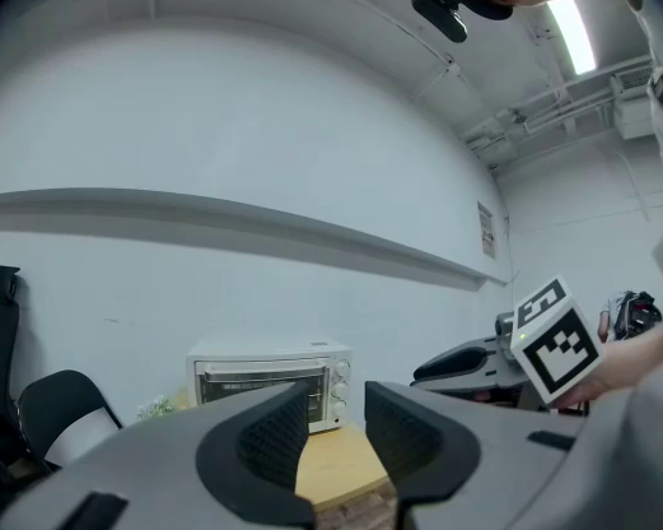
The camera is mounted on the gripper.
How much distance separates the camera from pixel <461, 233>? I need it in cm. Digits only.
140.9
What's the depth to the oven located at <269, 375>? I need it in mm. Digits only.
404
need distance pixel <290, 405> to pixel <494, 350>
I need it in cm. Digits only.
20.8
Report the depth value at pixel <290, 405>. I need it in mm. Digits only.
87
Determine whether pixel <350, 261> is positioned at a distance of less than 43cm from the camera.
No
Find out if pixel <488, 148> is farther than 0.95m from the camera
Yes
